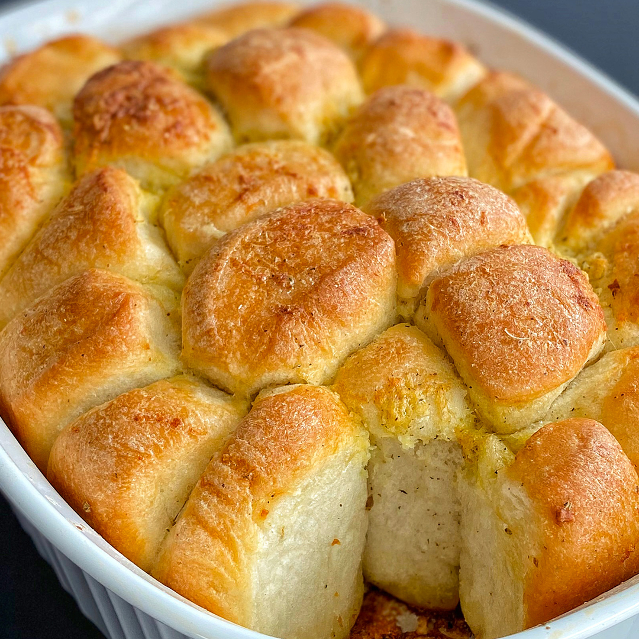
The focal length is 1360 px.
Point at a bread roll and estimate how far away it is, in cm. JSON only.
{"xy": [410, 463], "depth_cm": 33.7}
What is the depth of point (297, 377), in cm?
33.1
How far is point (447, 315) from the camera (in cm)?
33.0
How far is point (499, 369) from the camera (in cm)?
32.1
